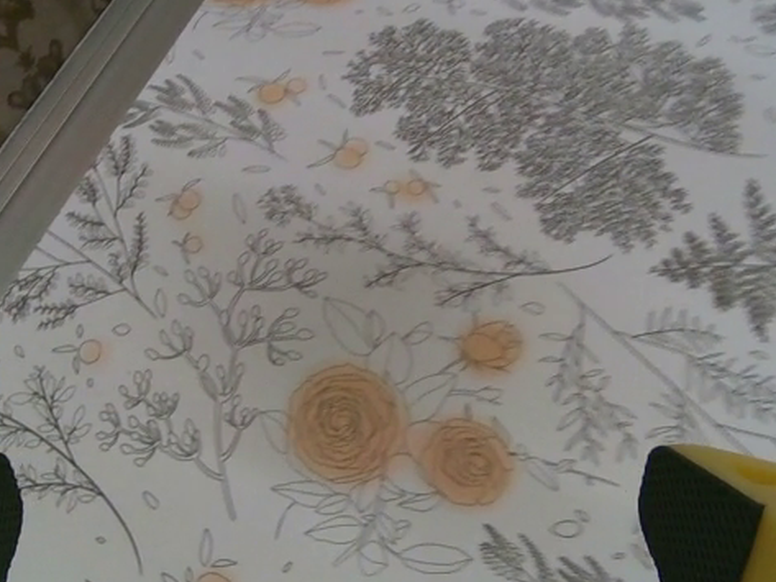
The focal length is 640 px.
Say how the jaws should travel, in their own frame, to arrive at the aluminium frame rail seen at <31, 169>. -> left 126mm / down 20mm / forward 194mm
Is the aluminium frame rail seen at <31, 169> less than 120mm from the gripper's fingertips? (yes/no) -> no
